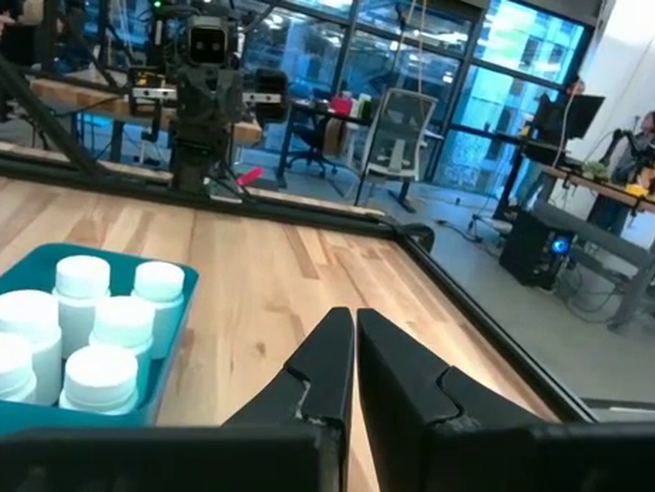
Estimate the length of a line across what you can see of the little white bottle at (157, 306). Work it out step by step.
True span ≈ 7.5 cm
Endpoints: (155, 358), (159, 263)
Span in pixels = √((159 − 155)² + (358 − 263)²) = 95 px
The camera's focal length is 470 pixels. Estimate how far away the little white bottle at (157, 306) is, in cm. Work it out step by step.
Distance from the camera = focal length × true span / span in pixels = 470 × 7.5 / 95 = 37.1 cm
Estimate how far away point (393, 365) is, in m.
0.076
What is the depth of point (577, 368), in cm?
245.0
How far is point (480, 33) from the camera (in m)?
4.820
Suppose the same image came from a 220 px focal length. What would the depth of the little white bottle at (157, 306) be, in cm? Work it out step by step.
Distance from the camera = focal length × true span / span in pixels = 220 × 7.5 / 95 = 17.4 cm
